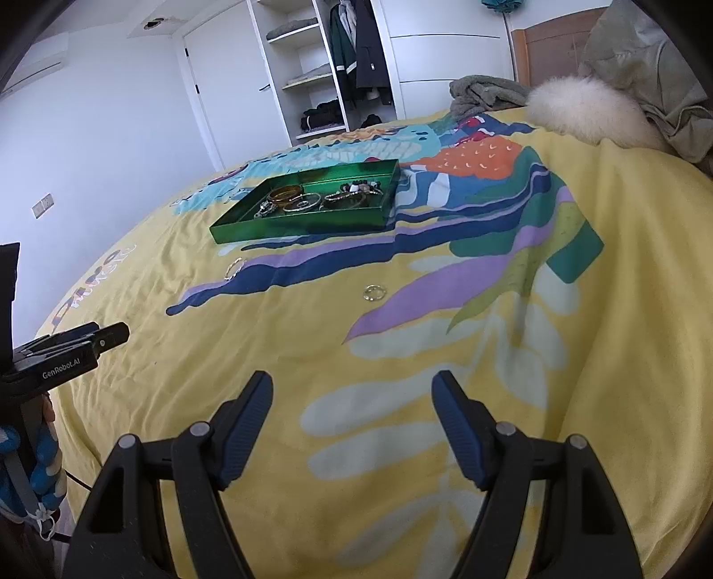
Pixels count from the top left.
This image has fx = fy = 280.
The estimated depth of point 440,427 from the camera is 149 millimeters.
The estimated depth of point 289,421 from the camera is 180 millimeters.
The estimated depth of point 360,80 from the camera is 1201 millimeters.
The estimated depth of point 292,93 from the camera is 1442 millimeters.
The estimated depth of point 230,426 from the camera is 74 millimeters.
